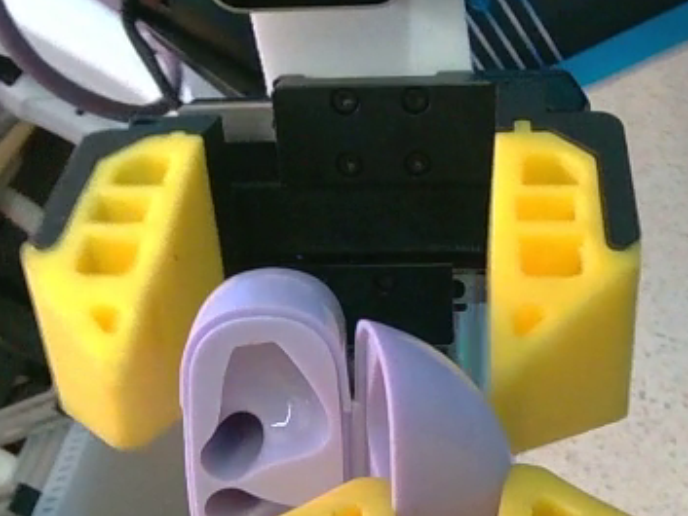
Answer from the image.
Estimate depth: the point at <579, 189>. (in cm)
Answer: Around 13.7 cm.
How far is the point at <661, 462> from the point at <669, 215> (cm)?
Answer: approx 18.5 cm
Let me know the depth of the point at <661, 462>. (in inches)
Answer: Maybe 16.2 in.
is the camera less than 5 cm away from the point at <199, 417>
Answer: No
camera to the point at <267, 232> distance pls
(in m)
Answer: I'd say 0.187 m.
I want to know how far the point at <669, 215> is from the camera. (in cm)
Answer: About 51.5 cm from the camera.
